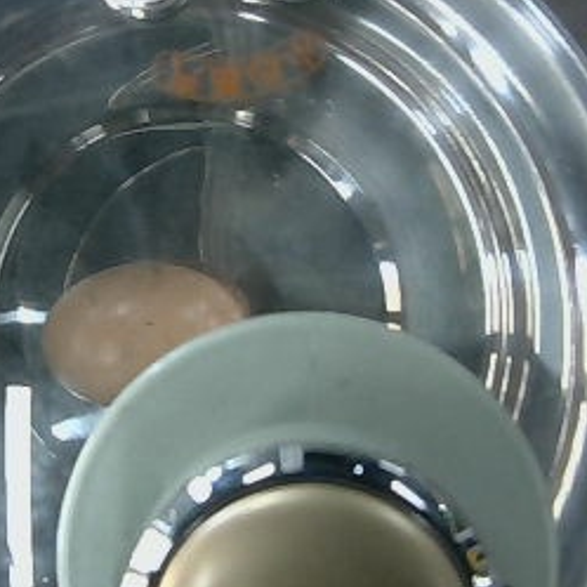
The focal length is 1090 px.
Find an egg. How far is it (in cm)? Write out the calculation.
Position in the image: (126, 314)
Edge pixels: (50, 369), (202, 274)
Span in the image = √((202 − 50)² + (369 − 274)²) = 179 px
Physical span ≈ 4.6 cm
Depth = focal length × physical span / span in the image = 1090 × 4.6 / 179 = 28.0 cm
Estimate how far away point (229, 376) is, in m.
0.150
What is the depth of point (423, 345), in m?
0.151
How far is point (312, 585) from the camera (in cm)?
12.6
